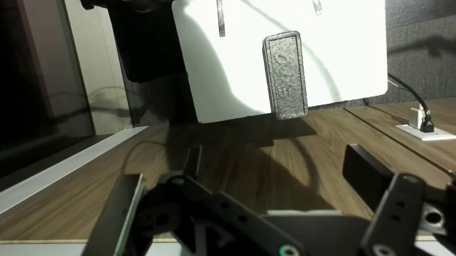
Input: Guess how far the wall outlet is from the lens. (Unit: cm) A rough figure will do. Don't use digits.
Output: Sixty-seven centimetres.
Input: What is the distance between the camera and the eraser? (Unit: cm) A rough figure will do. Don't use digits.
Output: Forty-one centimetres.
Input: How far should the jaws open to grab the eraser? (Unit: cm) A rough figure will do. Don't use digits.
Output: Six centimetres.
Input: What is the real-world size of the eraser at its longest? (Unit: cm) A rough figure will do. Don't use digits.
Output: Thirteen centimetres.
